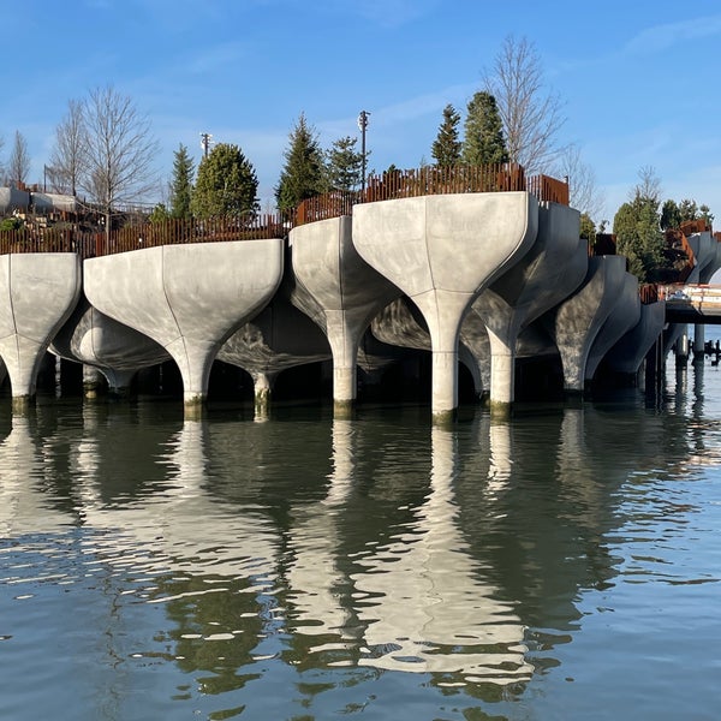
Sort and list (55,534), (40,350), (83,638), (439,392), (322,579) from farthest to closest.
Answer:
(40,350), (439,392), (55,534), (322,579), (83,638)

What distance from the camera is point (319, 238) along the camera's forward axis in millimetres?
33312

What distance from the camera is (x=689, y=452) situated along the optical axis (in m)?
26.8

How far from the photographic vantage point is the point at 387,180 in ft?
101

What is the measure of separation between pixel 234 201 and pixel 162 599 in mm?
34381

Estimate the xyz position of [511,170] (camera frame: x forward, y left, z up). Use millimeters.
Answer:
(29109, -4858, 6135)

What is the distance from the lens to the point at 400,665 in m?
9.72

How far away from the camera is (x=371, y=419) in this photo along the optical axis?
3562 centimetres

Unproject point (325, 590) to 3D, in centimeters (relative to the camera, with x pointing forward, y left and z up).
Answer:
(1252, 49, -319)

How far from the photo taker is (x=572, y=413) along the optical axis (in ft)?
127

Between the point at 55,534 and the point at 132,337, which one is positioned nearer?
the point at 55,534

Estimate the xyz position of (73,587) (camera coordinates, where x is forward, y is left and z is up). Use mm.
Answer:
(12750, 4043, -3196)

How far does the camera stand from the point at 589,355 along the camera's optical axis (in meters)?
49.3

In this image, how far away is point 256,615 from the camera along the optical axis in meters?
11.4

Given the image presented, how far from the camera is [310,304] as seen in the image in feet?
121

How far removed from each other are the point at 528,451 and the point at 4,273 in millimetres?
24113

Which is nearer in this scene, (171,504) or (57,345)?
(171,504)

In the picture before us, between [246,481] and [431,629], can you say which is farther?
[246,481]

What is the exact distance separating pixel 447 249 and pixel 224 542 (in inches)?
643

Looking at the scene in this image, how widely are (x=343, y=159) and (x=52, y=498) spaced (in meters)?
40.3

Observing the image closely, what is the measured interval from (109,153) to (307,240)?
3805 cm

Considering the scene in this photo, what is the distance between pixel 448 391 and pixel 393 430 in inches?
95.3

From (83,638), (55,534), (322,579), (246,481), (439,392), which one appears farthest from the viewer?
(439,392)
